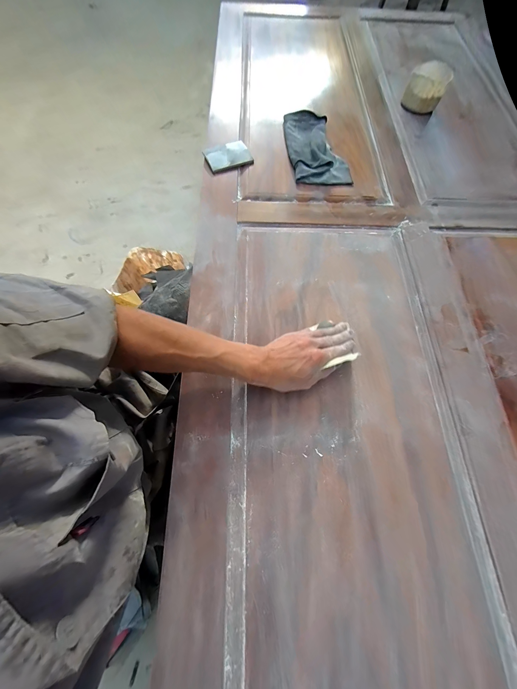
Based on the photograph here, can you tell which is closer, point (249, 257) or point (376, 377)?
point (376, 377)

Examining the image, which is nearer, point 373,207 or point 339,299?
point 339,299

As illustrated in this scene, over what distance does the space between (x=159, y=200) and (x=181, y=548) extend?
3.964 ft

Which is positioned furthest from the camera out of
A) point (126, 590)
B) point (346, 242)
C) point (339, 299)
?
point (346, 242)

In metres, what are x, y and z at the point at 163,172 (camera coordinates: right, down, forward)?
(-0.427, -0.770, 1.109)

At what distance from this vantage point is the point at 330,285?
1.480ft

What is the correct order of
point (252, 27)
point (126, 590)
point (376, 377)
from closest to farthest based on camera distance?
point (126, 590)
point (376, 377)
point (252, 27)

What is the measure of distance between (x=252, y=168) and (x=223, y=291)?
32.6 centimetres

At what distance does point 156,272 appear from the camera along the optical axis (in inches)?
32.66

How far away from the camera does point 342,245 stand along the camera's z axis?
484 millimetres

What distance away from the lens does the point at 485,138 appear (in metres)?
0.634

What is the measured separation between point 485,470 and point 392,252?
0.387 meters

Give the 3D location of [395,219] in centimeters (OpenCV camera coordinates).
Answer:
(28.6, -26.1, 51.8)

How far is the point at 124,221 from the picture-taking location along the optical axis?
3.498ft

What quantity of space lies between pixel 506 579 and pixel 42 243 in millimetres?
1558

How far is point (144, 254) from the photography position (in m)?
0.758

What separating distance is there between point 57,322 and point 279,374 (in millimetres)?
250

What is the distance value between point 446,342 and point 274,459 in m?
0.350

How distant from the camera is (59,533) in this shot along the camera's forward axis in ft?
0.557

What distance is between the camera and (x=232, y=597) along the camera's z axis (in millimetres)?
297

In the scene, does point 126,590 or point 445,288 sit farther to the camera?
point 445,288

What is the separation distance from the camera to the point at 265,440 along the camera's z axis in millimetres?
360

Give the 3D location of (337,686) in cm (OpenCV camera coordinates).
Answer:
(8.6, 37.2, 26.9)
